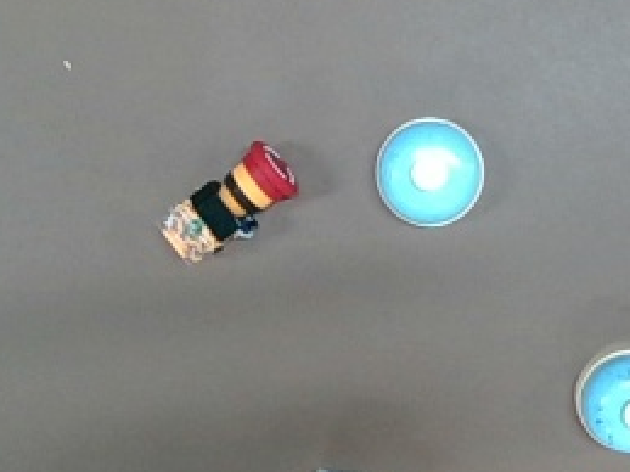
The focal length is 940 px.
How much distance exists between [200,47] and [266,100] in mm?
49

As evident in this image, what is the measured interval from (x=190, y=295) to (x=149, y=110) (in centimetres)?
11.3

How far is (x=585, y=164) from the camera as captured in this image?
0.549 meters

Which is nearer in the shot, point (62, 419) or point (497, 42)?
point (497, 42)

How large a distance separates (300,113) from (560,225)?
16.9cm

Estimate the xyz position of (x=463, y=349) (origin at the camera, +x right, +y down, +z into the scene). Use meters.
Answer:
(0.091, 0.069, 0.568)

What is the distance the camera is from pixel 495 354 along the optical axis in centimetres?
56.6

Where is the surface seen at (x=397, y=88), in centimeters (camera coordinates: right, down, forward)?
(5.0, -8.7, 56.1)

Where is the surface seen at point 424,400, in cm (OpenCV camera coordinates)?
(6.8, 10.1, 57.4)

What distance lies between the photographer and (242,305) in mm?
585

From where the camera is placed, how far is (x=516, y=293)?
0.561 meters

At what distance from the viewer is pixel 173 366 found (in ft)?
1.949

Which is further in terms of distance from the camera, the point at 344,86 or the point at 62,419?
the point at 62,419

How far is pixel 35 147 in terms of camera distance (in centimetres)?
59.4

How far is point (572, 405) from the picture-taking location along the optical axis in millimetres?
562

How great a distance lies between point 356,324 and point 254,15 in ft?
0.632

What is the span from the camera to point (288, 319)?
0.582 meters

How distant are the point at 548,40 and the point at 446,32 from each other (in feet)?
0.198

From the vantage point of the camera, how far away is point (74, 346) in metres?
0.602

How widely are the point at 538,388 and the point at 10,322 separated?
1.067 ft

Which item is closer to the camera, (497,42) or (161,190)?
(497,42)
